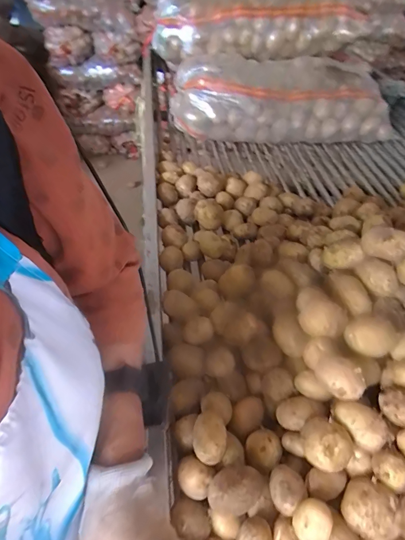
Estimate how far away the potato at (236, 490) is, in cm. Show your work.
Edges: (208, 490), (263, 489)
Real size: about 6.7 cm
Apparent size = sqrt((263 - 208)^2 + (490 - 489)^2) = 55 px
Focal length: about 350 px
Distance = focal length * real size / apparent size = 350 * 6.7 / 55 = 42.6 cm
